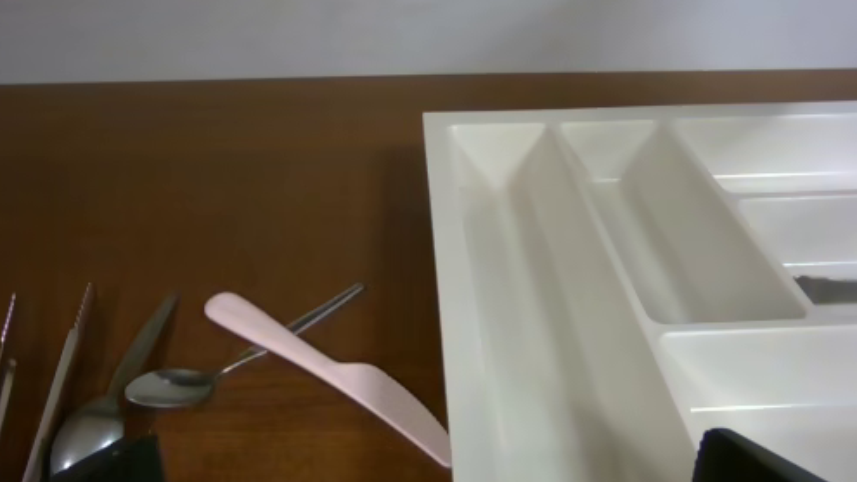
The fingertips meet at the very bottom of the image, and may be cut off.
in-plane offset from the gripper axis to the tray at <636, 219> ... Right: 0.145 m, down: 0.076 m.
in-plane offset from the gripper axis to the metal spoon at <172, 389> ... Left: 0.130 m, down: 0.107 m.
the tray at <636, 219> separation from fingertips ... 0.344 m.
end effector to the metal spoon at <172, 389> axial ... 0.152 m.
